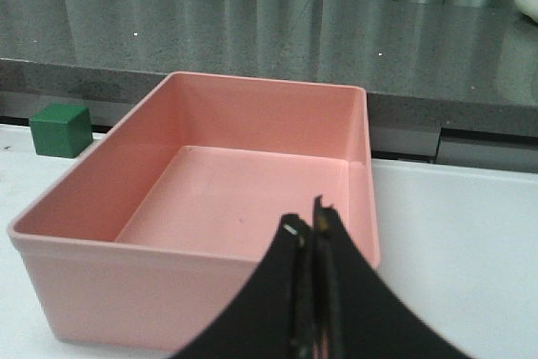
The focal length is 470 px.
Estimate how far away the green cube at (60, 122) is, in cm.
60.6
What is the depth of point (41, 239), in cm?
29.4
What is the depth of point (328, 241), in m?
0.096
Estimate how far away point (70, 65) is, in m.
0.605
